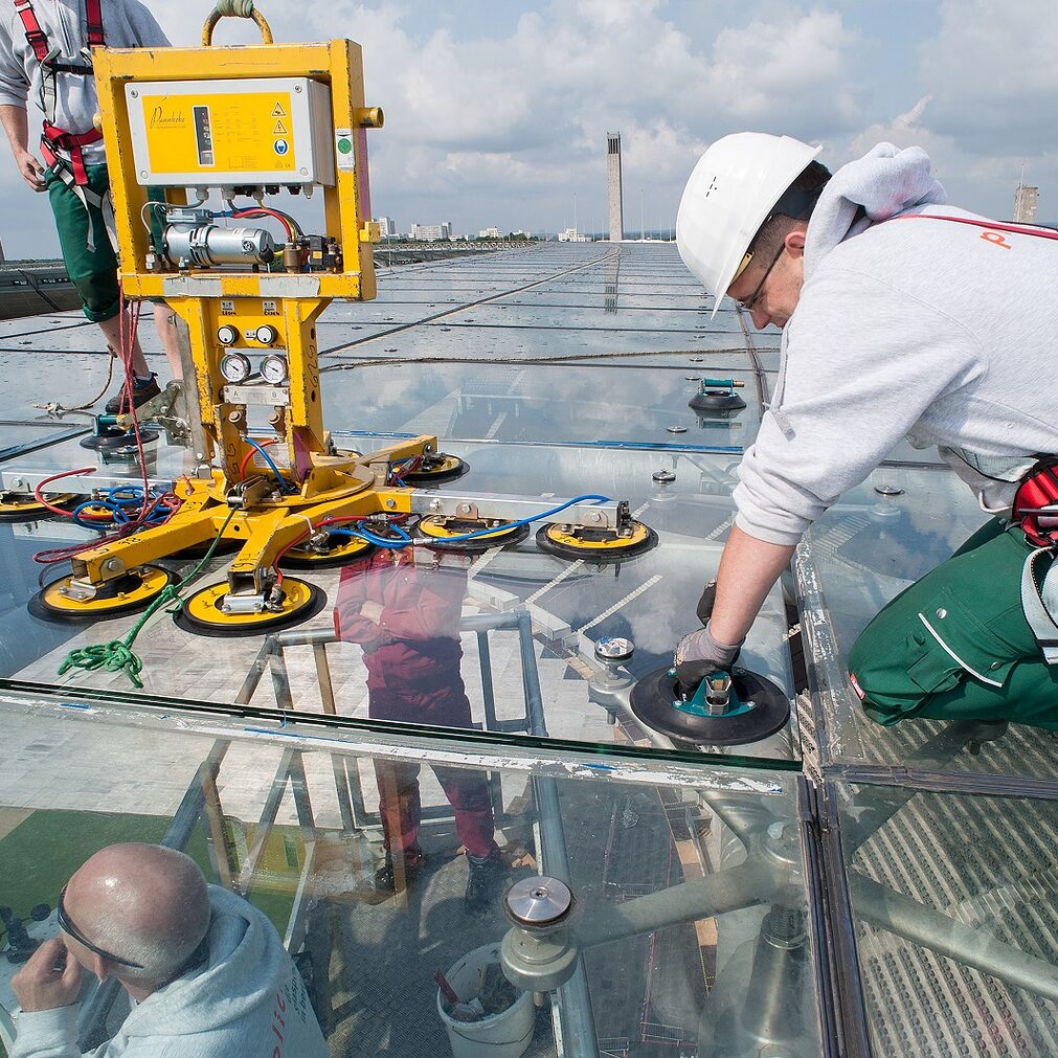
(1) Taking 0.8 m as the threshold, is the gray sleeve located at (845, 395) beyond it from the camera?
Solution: yes
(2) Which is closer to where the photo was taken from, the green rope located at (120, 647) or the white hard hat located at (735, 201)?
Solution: white hard hat
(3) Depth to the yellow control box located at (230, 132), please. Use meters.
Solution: 2.12
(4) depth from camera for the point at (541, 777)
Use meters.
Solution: 1.42
